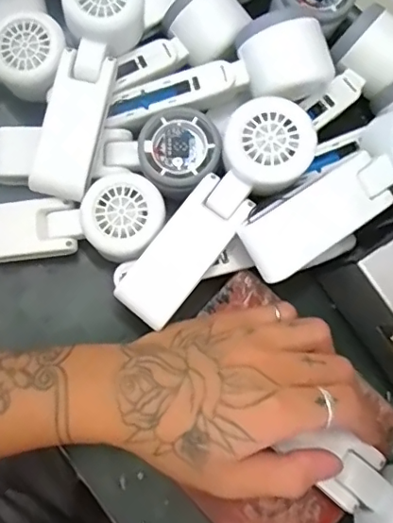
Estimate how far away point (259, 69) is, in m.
0.36
